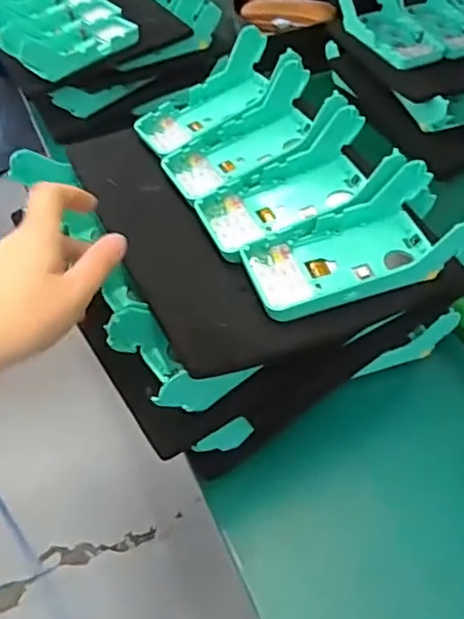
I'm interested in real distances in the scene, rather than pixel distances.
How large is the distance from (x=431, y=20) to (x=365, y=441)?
620mm

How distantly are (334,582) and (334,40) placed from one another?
0.717 meters

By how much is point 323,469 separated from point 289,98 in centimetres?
36.5

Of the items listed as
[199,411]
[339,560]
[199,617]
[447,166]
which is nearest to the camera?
[199,411]

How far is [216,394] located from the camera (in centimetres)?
42.6

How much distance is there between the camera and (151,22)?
832 mm

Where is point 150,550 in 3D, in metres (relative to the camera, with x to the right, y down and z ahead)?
(-0.163, 0.487, 1.193)

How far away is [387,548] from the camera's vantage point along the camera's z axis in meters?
0.521

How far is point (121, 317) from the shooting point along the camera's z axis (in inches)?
16.86

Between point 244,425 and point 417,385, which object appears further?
point 417,385

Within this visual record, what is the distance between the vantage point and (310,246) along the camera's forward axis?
46.9 centimetres

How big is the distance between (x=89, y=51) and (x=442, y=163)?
19.35 inches

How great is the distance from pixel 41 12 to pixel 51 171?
46.1 cm

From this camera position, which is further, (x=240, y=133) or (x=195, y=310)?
(x=240, y=133)

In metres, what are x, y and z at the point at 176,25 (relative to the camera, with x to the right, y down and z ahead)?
(-0.080, -0.411, 0.827)

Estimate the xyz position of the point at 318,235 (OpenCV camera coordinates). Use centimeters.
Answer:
(7.2, -6.2, 47.6)

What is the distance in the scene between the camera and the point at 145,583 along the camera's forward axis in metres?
1.170

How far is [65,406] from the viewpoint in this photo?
1249 millimetres

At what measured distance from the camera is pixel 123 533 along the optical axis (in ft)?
3.959

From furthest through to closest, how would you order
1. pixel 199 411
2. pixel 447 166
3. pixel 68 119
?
pixel 68 119, pixel 447 166, pixel 199 411

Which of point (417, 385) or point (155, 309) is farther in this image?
point (417, 385)

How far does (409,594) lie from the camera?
1.655ft

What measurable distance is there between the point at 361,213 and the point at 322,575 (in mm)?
328
